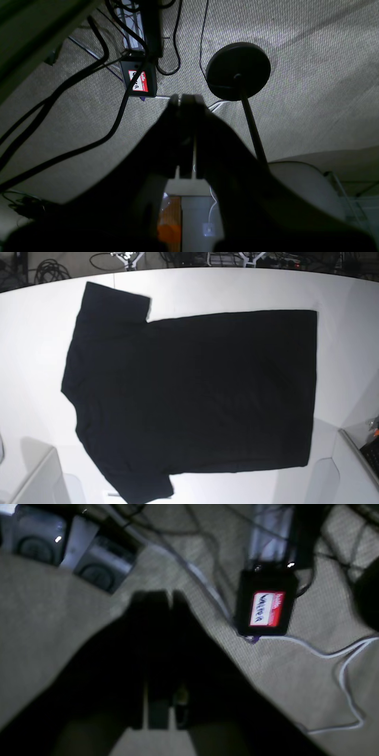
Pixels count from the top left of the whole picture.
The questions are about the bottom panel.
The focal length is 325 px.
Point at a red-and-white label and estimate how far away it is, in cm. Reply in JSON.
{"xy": [266, 603], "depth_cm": 63.1}
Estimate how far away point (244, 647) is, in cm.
81.3
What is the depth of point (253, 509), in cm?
58.4
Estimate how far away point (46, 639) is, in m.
0.787
